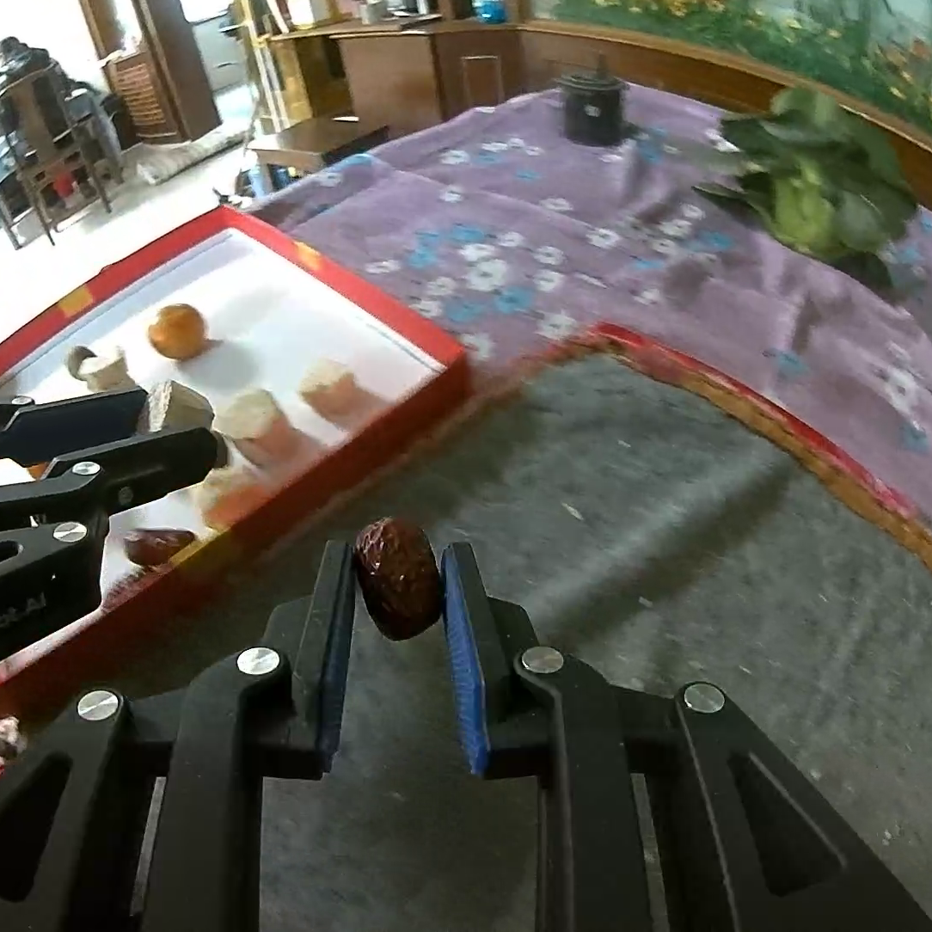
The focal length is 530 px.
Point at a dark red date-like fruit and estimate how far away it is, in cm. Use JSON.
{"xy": [394, 561], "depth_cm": 11.4}
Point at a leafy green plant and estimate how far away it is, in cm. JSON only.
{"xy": [819, 208], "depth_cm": 23.6}
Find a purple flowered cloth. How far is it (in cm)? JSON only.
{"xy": [513, 235], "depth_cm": 32.8}
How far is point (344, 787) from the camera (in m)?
0.14
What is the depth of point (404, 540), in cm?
11.6
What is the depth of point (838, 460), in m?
0.17
